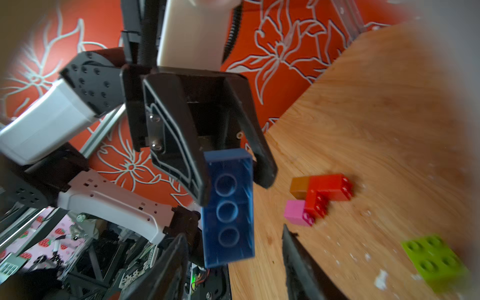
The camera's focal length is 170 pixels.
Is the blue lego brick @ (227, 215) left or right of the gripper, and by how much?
6 mm left

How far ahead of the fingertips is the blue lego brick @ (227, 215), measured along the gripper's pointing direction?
About 20 mm

